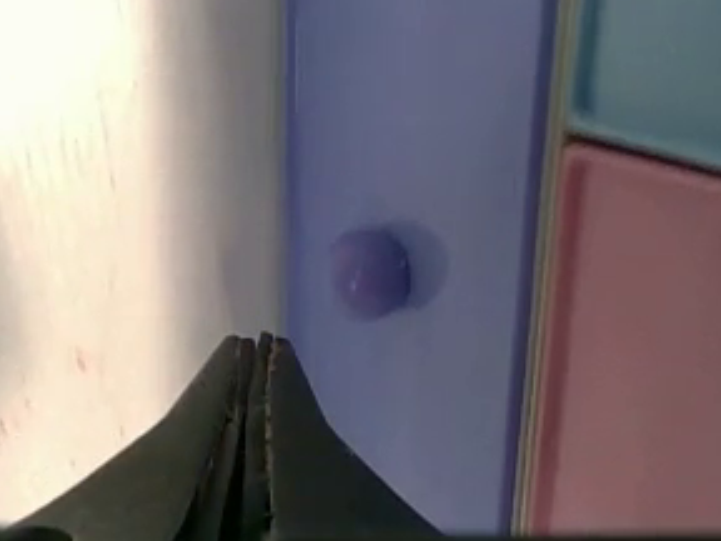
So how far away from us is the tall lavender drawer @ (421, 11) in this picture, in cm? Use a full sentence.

The camera is separated from the tall lavender drawer @ (421, 11) by 17.3 cm.

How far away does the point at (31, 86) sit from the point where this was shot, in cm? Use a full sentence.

The distance from the camera to the point at (31, 86) is 18.8 cm.

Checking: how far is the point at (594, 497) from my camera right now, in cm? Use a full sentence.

Relative to the camera, the point at (594, 497) sits at a depth of 16.6 cm.

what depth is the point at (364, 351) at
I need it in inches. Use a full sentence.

Looking through the camera, the point at (364, 351) is about 8.3 in away.

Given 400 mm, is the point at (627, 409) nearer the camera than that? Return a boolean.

True

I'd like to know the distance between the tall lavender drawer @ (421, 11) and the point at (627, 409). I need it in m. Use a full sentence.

The distance of the tall lavender drawer @ (421, 11) from the point at (627, 409) is about 0.076 m.

